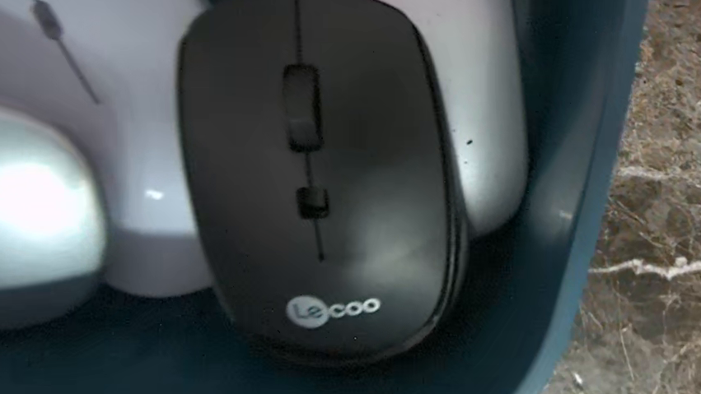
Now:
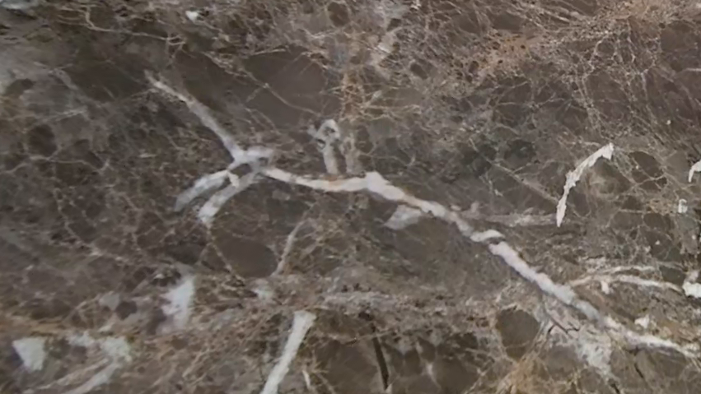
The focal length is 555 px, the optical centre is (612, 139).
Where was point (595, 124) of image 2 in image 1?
hidden
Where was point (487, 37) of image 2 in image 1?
hidden
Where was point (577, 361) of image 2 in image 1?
out of view
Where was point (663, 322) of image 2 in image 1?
out of view
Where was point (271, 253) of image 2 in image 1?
out of view
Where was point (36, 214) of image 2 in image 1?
out of view
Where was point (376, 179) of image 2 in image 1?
out of view
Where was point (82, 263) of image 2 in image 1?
out of view
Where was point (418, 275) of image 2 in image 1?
out of view
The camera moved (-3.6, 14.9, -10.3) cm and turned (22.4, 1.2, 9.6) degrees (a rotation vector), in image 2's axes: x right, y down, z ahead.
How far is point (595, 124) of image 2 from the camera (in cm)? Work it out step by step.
In image 1: hidden, so can't triangulate
Estimated depth ≈ 24.7 cm
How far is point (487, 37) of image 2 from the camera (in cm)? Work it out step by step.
In image 1: hidden, so can't triangulate
Estimated depth ≈ 24.6 cm
